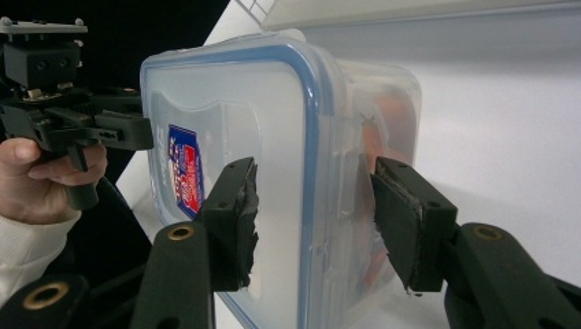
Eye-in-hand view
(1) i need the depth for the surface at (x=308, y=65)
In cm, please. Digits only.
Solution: 8.1
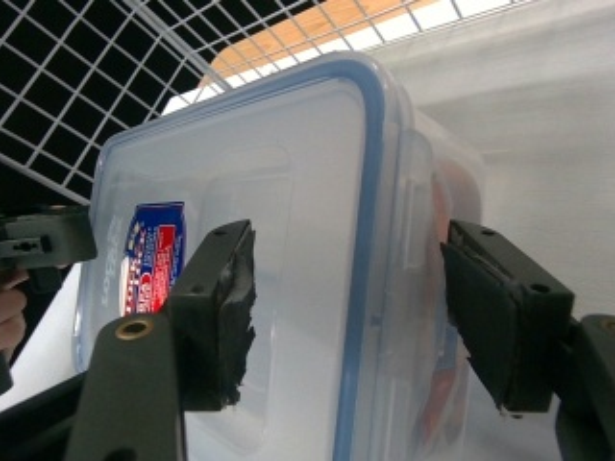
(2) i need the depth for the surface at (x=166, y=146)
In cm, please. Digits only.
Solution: 17.4
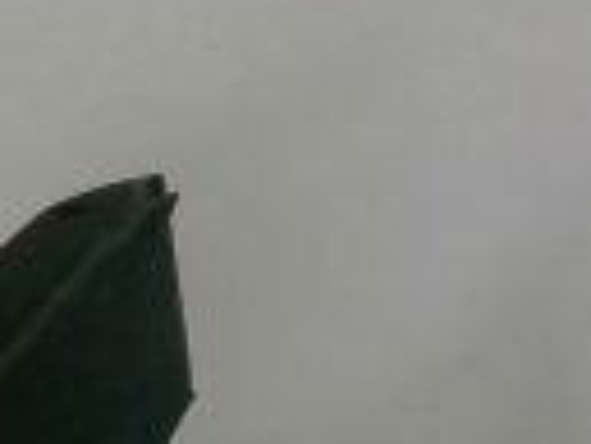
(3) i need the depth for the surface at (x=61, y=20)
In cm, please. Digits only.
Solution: 22.9
